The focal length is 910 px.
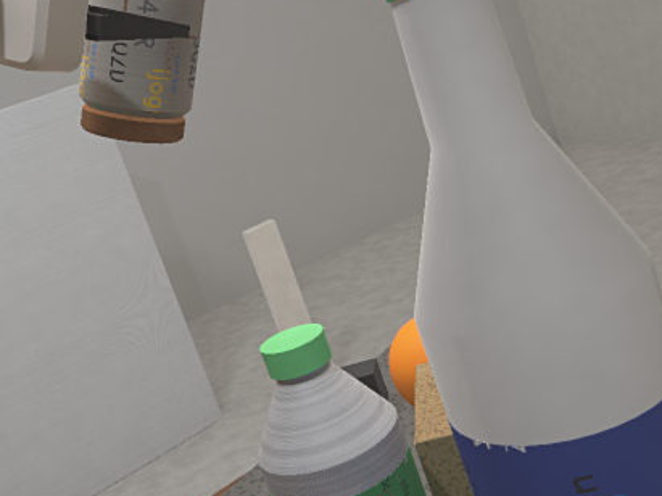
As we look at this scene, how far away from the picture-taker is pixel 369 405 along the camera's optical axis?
0.408m

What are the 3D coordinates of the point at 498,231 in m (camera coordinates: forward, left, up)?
(0.266, -0.048, 0.005)

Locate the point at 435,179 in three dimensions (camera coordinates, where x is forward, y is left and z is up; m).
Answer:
(0.281, -0.032, 0.021)

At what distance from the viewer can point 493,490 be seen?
290 millimetres

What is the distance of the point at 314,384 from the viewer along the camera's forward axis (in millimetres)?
402

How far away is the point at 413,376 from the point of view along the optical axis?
0.630 m

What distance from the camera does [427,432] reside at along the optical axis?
0.474 m

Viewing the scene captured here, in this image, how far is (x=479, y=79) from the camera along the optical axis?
26.6 centimetres

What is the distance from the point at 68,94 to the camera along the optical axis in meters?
2.559

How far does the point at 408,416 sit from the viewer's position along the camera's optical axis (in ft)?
2.227

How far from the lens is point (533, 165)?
0.882 feet

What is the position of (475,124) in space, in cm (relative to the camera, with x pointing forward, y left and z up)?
(26.9, -4.2, 3.6)
